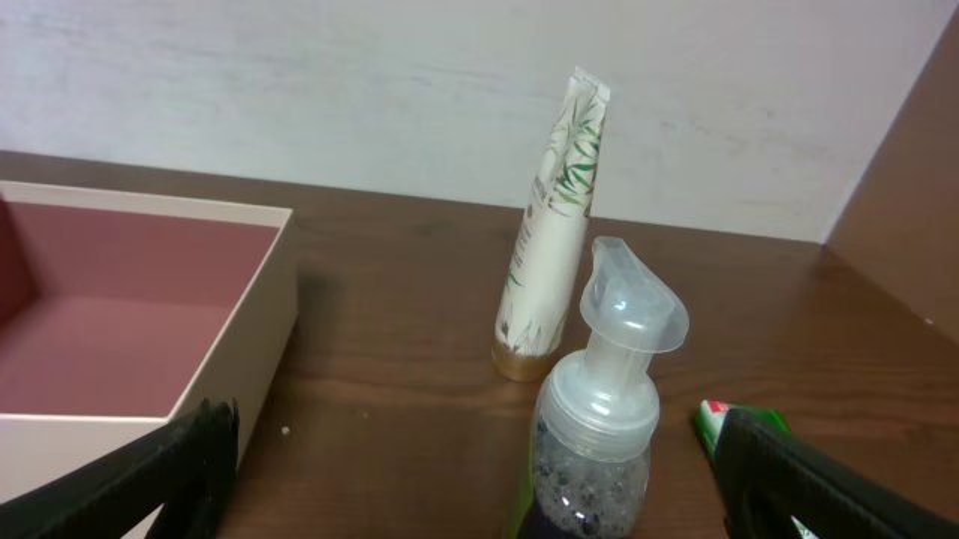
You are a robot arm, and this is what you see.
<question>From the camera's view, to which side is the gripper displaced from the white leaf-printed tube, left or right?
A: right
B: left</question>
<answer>B</answer>
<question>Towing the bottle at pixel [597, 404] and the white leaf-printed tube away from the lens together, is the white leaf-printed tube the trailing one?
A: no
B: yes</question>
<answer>A</answer>
